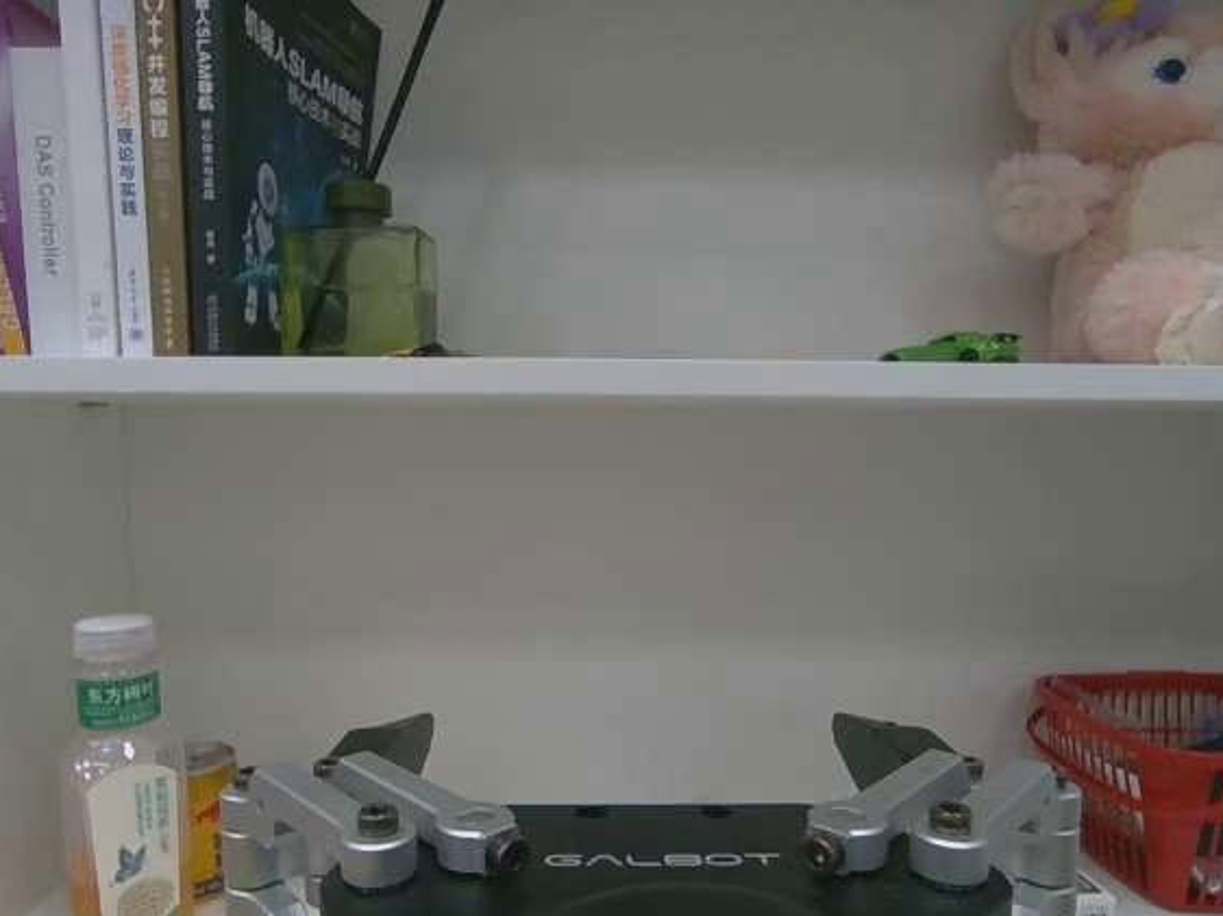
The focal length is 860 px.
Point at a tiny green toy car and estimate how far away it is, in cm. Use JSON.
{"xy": [949, 347], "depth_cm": 50.8}
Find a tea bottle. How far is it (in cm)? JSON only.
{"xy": [129, 806], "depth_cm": 46.5}
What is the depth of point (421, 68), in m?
0.638
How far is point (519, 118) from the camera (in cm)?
64.4
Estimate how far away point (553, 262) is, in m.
0.657
